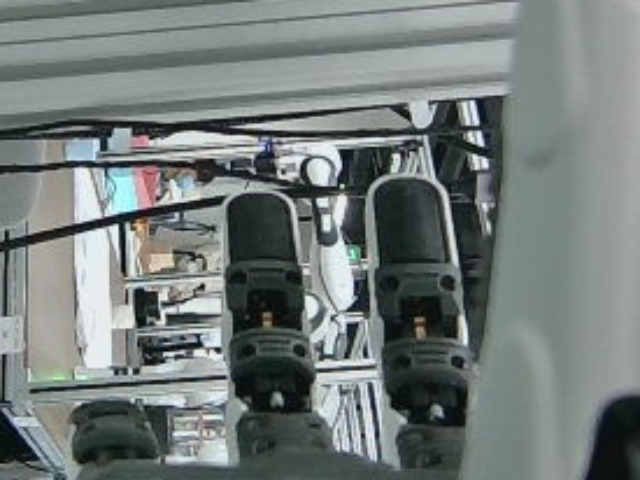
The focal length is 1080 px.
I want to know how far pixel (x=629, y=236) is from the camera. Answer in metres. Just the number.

0.076

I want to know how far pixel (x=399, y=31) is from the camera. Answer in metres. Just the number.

0.463

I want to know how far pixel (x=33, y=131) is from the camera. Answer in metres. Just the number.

0.460

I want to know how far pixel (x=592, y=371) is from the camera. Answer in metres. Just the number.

0.076

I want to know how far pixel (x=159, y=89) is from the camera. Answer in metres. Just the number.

0.452

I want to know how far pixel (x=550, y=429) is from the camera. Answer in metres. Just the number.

0.077

